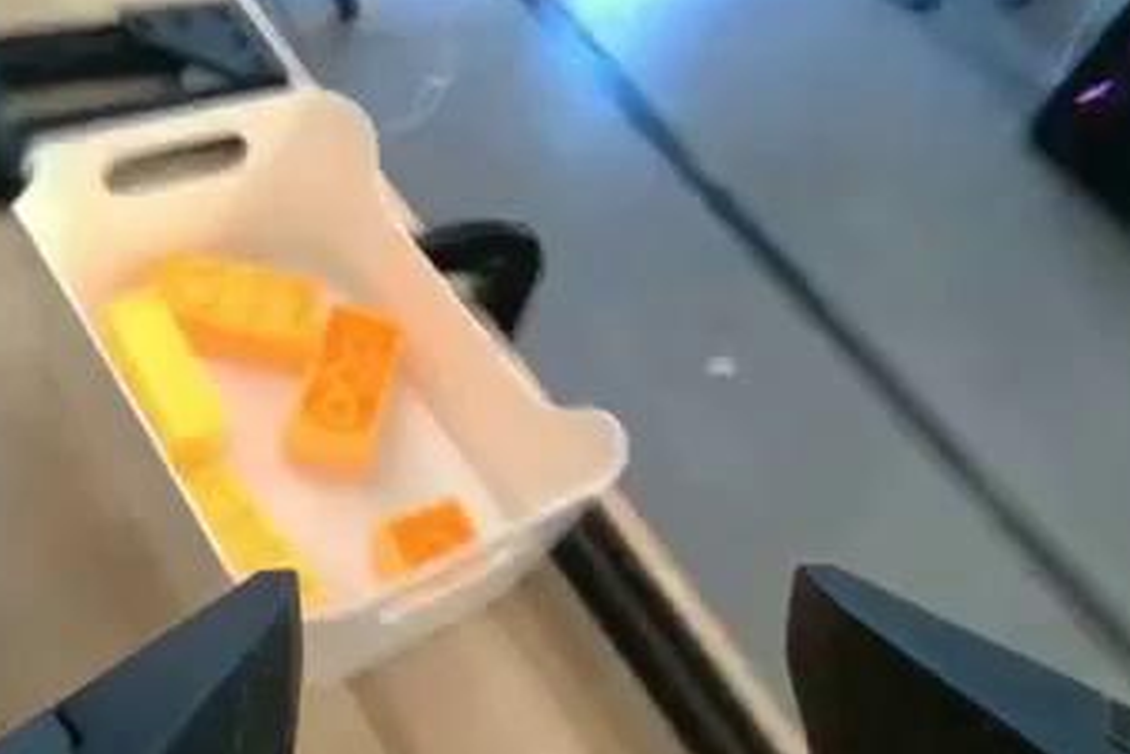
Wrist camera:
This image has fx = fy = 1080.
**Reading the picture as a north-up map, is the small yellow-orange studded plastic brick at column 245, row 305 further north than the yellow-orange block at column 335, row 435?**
yes

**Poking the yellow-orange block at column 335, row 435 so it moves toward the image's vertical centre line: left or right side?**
left

